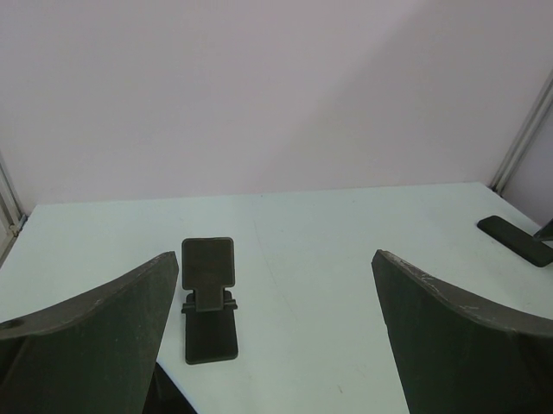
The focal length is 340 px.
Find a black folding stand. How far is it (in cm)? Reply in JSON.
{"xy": [208, 258], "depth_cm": 44.3}
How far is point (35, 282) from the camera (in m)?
0.516
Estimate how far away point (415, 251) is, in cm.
66.7
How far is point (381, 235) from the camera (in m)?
0.698
